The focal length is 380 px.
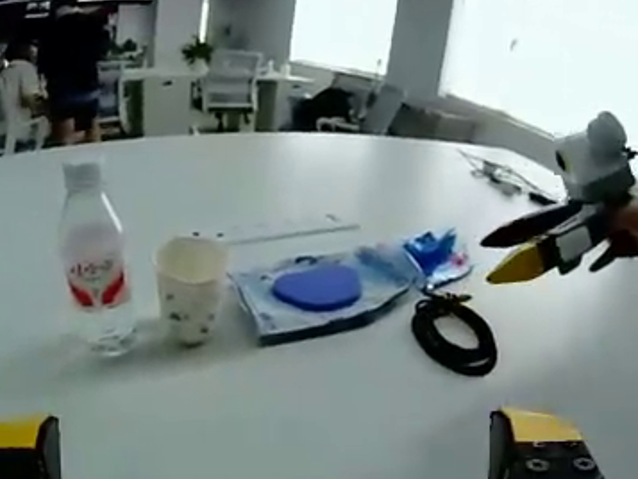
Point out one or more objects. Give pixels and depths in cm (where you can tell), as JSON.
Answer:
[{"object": "clear pouch", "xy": [324, 292]}, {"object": "blue packet", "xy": [435, 252], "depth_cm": 53.0}, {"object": "paper cup", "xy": [190, 290], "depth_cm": 28.5}, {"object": "water bottle", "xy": [92, 279]}, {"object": "coiled black cable", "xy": [454, 333]}]

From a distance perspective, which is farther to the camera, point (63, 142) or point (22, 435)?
point (63, 142)

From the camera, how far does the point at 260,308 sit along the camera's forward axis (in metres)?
0.38

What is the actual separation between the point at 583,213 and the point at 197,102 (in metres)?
3.24

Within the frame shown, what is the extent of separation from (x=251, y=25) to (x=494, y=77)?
3.90m

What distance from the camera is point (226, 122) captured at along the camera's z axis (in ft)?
10.57

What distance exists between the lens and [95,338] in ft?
0.90

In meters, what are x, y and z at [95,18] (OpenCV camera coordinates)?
(-1.384, -1.486, 1.848)

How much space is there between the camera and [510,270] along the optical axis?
0.31m

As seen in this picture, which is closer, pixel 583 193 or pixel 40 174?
pixel 583 193

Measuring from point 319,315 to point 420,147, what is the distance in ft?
3.53

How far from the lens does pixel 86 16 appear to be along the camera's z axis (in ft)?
5.95

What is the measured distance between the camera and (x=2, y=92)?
4.711 ft

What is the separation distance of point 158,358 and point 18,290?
0.21 metres

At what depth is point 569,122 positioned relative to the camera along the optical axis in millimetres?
1958

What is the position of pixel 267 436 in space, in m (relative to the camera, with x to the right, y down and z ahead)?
(-0.035, 0.149, 0.258)

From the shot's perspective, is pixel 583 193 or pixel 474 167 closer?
pixel 583 193

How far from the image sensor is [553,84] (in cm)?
199.4
